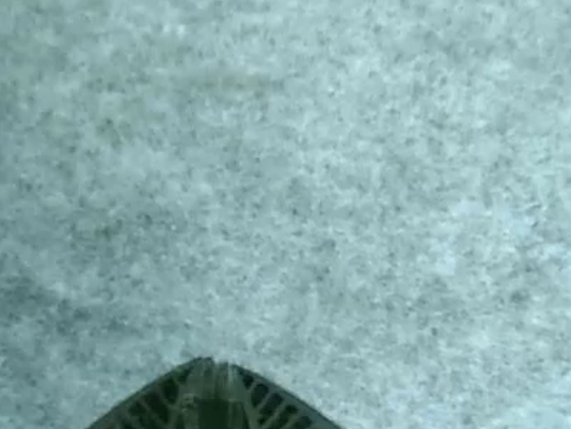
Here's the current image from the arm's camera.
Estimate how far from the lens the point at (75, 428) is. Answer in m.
Somewhere near 0.122 meters.

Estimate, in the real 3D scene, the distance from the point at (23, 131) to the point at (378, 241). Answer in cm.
Best guess: 7.5 centimeters.

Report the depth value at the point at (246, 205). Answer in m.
0.133 meters, roughly.

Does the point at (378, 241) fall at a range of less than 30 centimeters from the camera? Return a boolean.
True

